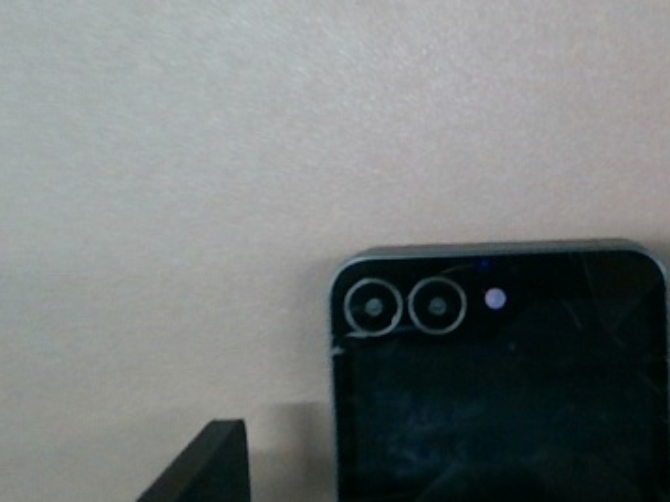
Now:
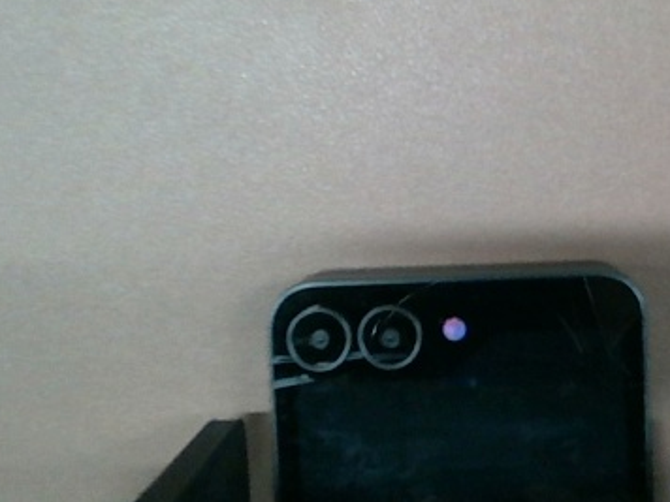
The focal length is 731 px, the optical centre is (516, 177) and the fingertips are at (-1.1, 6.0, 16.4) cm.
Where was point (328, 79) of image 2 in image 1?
[377, 72]
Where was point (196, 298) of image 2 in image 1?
[257, 271]
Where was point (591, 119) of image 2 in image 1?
[617, 108]
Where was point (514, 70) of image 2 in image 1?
[547, 64]
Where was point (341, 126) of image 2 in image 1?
[389, 115]
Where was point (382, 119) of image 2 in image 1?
[427, 108]
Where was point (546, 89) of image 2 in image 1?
[576, 81]
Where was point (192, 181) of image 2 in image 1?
[253, 165]
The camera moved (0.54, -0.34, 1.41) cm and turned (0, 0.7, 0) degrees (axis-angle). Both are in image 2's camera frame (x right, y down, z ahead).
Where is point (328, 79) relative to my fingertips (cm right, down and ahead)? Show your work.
Match in image 1: (377, 72)
Lens distortion: small
With the camera's turn undone = (377, 72) rotated by (0, -0.7, 0) degrees = (368, 72)
Shift in x = 368 - 328 = 40 px
Pixels from centre = 368 - 516 = -148 px
Depth = (focal length * move right - pixels from centre * move ahead) / shift = (731 * 0.54 - (-148) * 1.41) / 40 = (394.74 - (-208.68)) / 40 = 603.42 / 40 = 15.1 cm
Right of the camera = (x - centre x) * depth / focal length = (328 - 516) * 15.1 / 731 = -3.9 cm
Down from the camera = (y - centre y) * depth / focal length = (79 - 177) * 15.1 / 731 = -2.0 cm
From the fingertips = (right, down, depth) - fingertips = (-3.9, -2.0, 15.1) - (-1.1, 6.0, 16.4) = (-2.8, -8.0, -1.3) cm
Between the fingers? no
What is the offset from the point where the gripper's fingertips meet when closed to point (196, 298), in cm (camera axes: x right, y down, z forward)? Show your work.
Match in image 1: (257, 271)
Lens distortion: small
With the camera's turn undone = (257, 271) rotated by (0, -0.7, 0) degrees = (247, 271)
Shift in x = 247 - 196 = 51 px
Pixels from centre = 247 - 516 = -269 px
Depth = (focal length * move right - pixels from centre * move ahead) / shift = (731 * 0.54 - (-269) * 1.41) / 51 = (394.74 - (-379.29)) / 51 = 774.03 / 51 = 15.2 cm
Right of the camera = (x - centre x) * depth / focal length = (196 - 516) * 15.2 / 731 = -6.7 cm
Down from the camera = (y - centre y) * depth / focal length = (298 - 177) * 15.2 / 731 = 2.5 cm
From the fingertips = (right, down, depth) - fingertips = (-6.7, 2.5, 15.2) - (-1.1, 6.0, 16.4) = (-5.6, -3.5, -1.2) cm
Between the fingers? no
